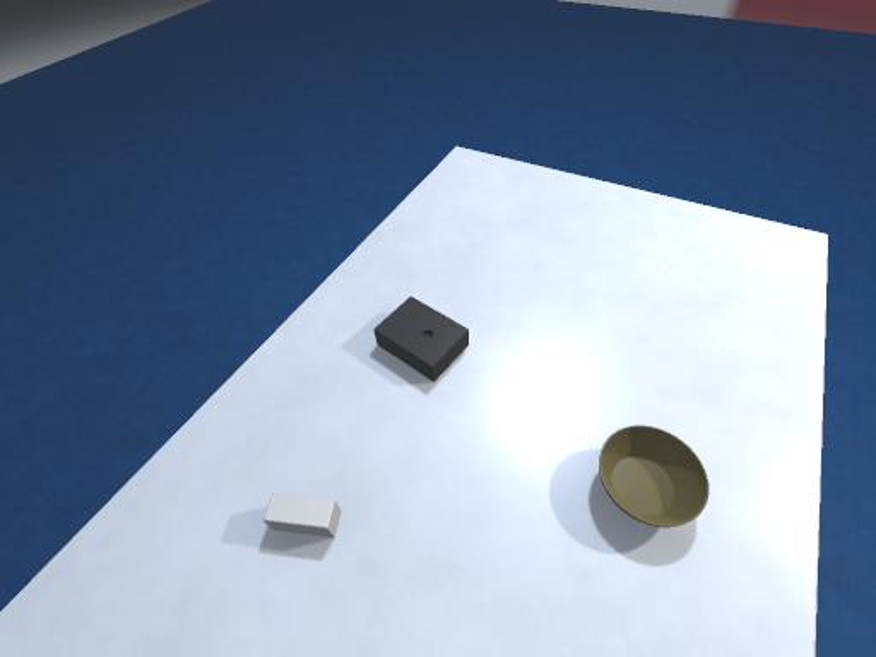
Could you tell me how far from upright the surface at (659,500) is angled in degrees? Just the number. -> 89
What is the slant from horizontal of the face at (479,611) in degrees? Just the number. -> 0
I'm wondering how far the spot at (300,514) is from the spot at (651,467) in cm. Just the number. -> 29.6
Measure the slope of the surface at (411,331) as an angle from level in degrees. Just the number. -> 0
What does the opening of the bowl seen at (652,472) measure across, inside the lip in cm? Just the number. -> 8.0
